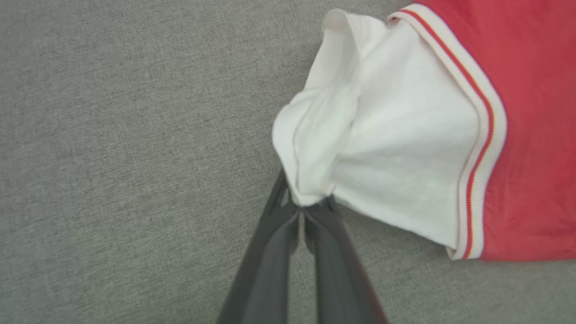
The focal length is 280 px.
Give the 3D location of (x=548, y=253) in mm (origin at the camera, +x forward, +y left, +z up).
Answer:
(149, -144, -51)

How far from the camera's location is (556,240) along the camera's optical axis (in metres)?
0.15

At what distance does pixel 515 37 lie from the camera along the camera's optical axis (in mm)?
151

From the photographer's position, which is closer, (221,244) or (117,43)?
(221,244)

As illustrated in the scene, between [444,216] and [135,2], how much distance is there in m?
0.22

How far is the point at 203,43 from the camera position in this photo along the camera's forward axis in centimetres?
16.8

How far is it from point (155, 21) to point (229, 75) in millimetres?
62

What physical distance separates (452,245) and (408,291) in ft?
0.11

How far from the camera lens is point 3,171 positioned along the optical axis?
0.14 meters

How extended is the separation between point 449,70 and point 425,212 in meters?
0.07

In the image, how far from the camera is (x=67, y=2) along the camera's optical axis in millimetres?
175

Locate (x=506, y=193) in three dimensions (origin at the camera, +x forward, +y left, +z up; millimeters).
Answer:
(146, -117, -17)

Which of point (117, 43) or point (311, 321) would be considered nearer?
point (311, 321)

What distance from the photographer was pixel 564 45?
6.19 inches

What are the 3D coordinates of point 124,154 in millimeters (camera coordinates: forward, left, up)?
(148, 87, 4)

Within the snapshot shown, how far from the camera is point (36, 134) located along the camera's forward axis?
0.15m

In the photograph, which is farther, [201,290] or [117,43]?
[117,43]

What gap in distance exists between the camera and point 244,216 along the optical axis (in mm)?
145

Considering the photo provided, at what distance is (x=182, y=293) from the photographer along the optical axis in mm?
136

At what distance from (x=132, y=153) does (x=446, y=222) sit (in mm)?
166

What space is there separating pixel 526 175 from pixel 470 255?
0.183ft
